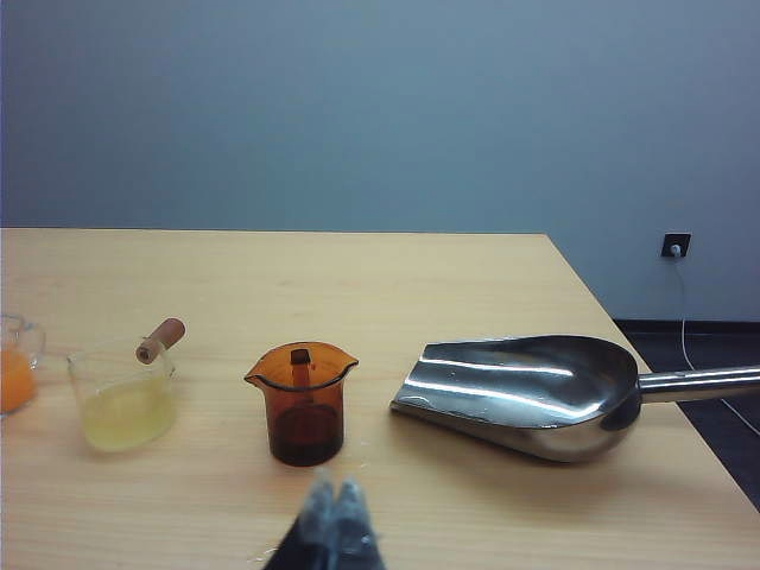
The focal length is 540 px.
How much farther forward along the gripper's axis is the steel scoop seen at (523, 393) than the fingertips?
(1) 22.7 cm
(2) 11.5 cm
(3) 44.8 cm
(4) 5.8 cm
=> 1
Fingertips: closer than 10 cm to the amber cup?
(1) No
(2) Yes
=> 1
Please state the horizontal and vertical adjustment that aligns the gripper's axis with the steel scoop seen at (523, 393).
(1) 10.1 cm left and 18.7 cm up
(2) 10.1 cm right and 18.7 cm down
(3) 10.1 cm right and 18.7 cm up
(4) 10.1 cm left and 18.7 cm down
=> 2
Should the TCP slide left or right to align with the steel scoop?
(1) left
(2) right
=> 2
